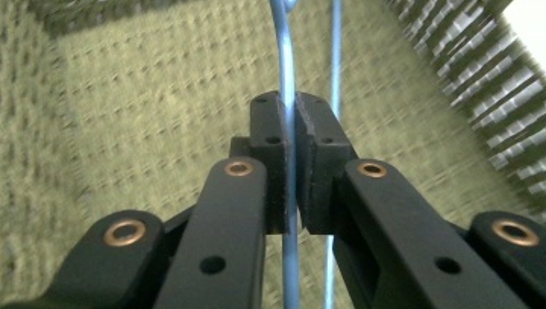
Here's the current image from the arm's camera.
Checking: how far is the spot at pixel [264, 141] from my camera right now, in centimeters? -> 9.1 centimeters
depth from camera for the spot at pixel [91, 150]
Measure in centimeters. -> 20.7 centimeters
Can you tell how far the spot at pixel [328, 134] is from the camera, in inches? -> 3.6 inches
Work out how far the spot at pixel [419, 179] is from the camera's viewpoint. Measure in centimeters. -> 21.0 centimeters
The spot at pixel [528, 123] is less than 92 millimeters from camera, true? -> no
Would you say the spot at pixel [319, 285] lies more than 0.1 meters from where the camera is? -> yes
